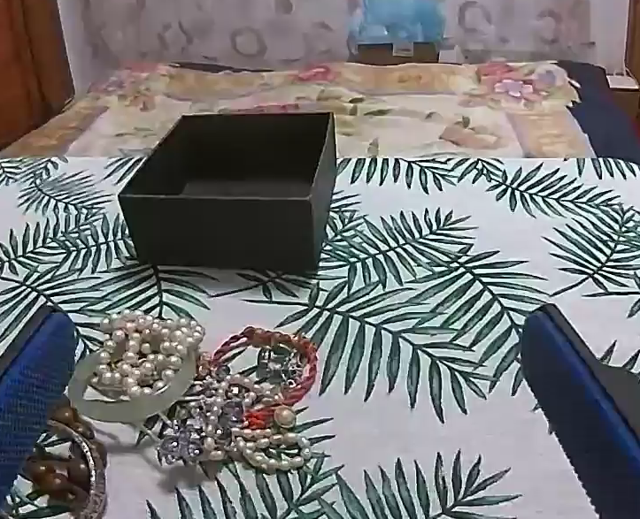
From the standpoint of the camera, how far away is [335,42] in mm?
2108

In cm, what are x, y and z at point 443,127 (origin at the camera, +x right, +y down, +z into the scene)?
(27.9, -28.8, 117.3)

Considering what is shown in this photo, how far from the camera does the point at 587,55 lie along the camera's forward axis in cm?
193.6

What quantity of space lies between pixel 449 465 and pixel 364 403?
0.06 m

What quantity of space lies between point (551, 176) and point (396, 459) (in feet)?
0.94

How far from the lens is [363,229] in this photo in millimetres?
389

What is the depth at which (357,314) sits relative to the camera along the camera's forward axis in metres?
0.32

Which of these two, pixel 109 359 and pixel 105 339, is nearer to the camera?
pixel 109 359

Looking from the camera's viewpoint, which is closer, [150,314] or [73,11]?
[150,314]

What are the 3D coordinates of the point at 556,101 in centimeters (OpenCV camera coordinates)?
(61.3, -38.5, 126.8)

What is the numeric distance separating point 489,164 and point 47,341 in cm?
40.9

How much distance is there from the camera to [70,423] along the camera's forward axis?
0.836 feet

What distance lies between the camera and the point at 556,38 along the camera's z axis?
192.1cm

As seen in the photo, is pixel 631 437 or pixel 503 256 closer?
pixel 631 437

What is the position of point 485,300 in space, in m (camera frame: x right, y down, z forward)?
(0.100, 0.027, 0.321)

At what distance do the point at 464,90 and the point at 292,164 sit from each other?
104.6 centimetres

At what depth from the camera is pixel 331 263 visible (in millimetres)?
361

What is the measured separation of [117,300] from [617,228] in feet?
1.16

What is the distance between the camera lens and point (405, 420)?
26.1 centimetres

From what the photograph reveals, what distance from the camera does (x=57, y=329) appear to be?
10.6 centimetres

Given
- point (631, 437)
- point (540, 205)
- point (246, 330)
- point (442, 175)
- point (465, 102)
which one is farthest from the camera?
point (465, 102)

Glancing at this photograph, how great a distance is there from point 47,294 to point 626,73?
2.33m

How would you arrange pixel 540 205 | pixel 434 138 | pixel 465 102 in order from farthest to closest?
1. pixel 465 102
2. pixel 434 138
3. pixel 540 205
